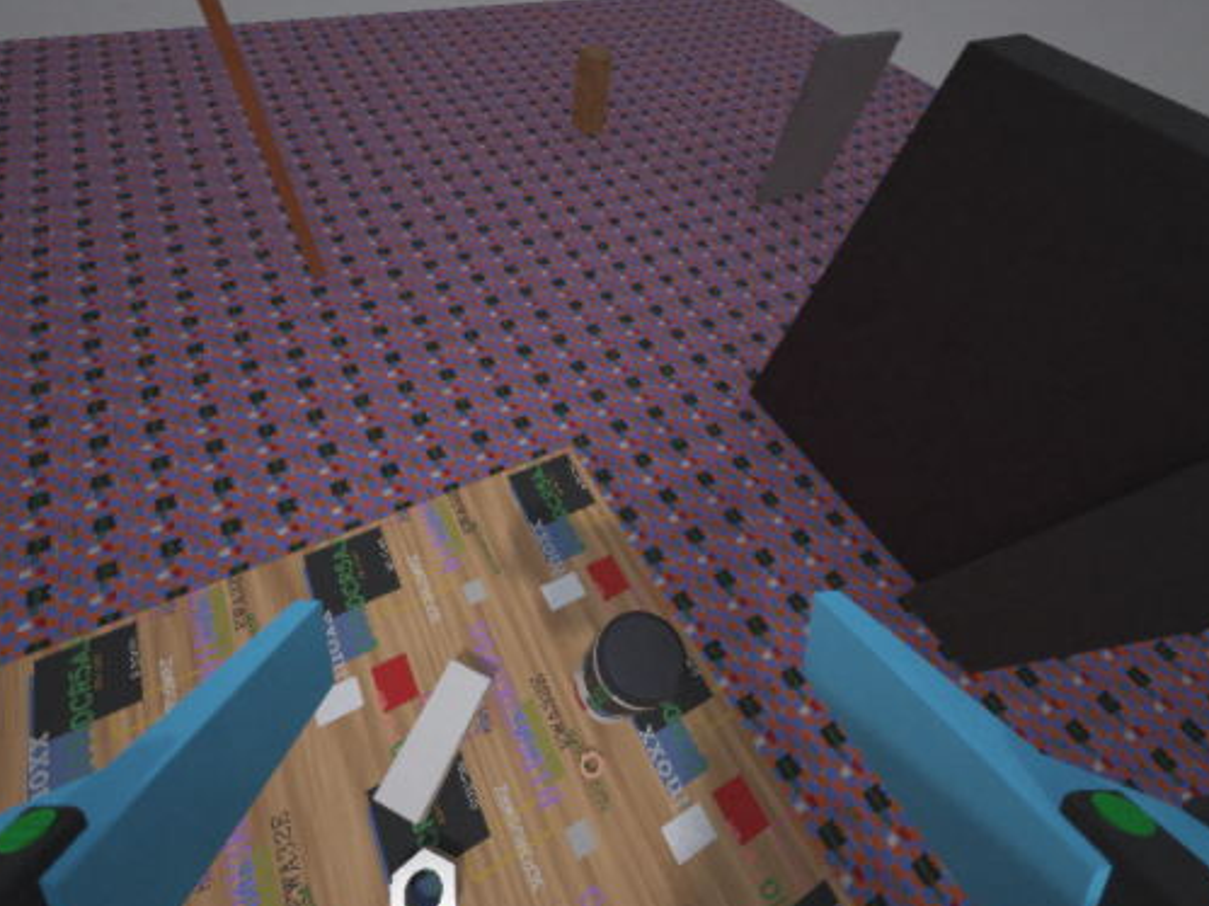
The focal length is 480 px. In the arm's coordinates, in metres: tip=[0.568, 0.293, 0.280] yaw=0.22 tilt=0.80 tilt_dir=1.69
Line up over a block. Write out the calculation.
Block: at (434, 742)
Where the gripper would land if lowered vertically: (532, 723)
Gap right in the picture ≈ -0.068 m
Gap up in the picture ≈ -0.011 m
Picture right, in the arm's axes = (cos(yaw), sin(yaw)) = (cos(0.22), sin(0.22)) = (0.976, 0.218)
Picture up, in the arm's axes = (-sin(yaw), cos(yaw)) = (-0.218, 0.976)
Move = gap right · picture right + gap up · picture up = -0.068 · (0.976, 0.218) + (-0.011) · (-0.218, 0.976) = (-0.064, -0.026) m
New position = tip + move = (0.568, 0.293) + (-0.064, -0.026) = (0.504, 0.267) m
Length of the move = √((-0.064)² + (-0.026)²) = 0.069 m
Already lined up (within 0.02 m)? 0.069 ≥ 0.02, so no
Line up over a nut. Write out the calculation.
Nut: at (599, 764)
Where the gripper would land if lowered vertically: (532, 723)
Gap right in the picture ≈ 0.049 m
Gap up in the picture ≈ -0.027 m
Picture right, in the arm's axes = (cos(yaw), sin(yaw)) = (cos(0.22), sin(0.22)) = (0.976, 0.218)
Picture up, in the arm's axes = (-sin(yaw), cos(yaw)) = (-0.218, 0.976)
Move = gap right · picture right + gap up · picture up = 0.049 · (0.976, 0.218) + (-0.027) · (-0.218, 0.976) = (0.054, -0.016) m
New position = tip + move = (0.568, 0.293) + (0.054, -0.016) = (0.622, 0.277) m
Length of the move = √(0.054² + (-0.016)²) = 0.056 m
Already lined up (within 0.02 m)? 0.056 ≥ 0.02, so no
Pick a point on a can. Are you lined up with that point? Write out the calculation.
Can: at (631, 667)
Where the gripper would land if lowered vertically: (532, 723)
Gap right in the picture ≈ 0.052 m
Gap up in the picture ≈ 0.020 m
Picture right, in the arm's axes = (cos(yaw), sin(yaw)) = (cos(0.22), sin(0.22)) = (0.976, 0.218)
Picture up, in the arm's axes = (-sin(yaw), cos(yaw)) = (-0.218, 0.976)
Move = gap right · picture right + gap up · picture up = 0.052 · (0.976, 0.218) + 0.020 · (-0.218, 0.976) = (0.046, 0.031) m
New position = tip + move = (0.568, 0.293) + (0.046, 0.031) = (0.614, 0.324) m
Length of the move = √(0.046² + 0.031²) = 0.055 m
Lined up (within 0.02 m)? 0.055 ≥ 0.02, so no
